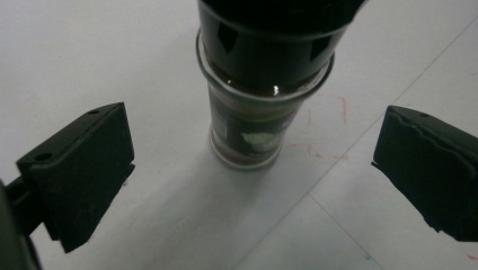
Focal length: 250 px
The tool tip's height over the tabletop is 3.7 centimetres.
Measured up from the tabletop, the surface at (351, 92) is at 0.0 centimetres.
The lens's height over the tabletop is 13.4 centimetres.
